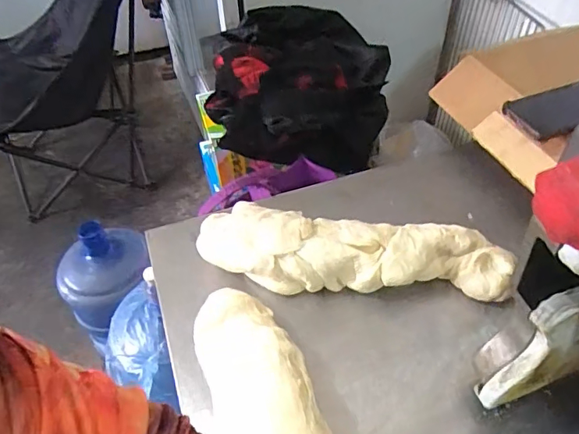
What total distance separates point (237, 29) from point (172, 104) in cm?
132.5

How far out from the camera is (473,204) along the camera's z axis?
0.686 m

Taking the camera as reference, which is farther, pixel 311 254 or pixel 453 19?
pixel 453 19

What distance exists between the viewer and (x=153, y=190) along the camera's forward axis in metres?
1.858

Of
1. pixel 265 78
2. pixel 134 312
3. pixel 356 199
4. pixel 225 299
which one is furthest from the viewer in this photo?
pixel 134 312

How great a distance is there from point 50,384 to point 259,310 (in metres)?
0.298

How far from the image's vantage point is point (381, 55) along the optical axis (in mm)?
1025

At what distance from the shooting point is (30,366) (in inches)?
9.64

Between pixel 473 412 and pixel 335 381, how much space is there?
0.444ft

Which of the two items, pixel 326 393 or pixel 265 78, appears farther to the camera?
pixel 265 78

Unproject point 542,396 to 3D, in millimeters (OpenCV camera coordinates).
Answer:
(257, 182, 505)

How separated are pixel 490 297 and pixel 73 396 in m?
0.452

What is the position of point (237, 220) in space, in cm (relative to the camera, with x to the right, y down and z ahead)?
(-6.1, 0.4, 58.1)

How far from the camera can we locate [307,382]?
18.49 inches

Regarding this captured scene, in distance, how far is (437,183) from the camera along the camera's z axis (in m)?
0.691

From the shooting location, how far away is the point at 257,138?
3.137 ft

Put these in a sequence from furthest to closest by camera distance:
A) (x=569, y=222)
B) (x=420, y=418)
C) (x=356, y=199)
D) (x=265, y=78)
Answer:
(x=265, y=78) → (x=356, y=199) → (x=420, y=418) → (x=569, y=222)

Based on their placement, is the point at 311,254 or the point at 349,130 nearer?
the point at 311,254

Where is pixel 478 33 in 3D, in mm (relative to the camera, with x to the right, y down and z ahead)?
(443, -431, 1167)

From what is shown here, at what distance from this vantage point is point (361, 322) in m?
0.554

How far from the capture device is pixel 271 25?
102.4 cm

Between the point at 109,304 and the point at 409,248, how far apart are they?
2.668ft

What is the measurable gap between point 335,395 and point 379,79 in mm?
681
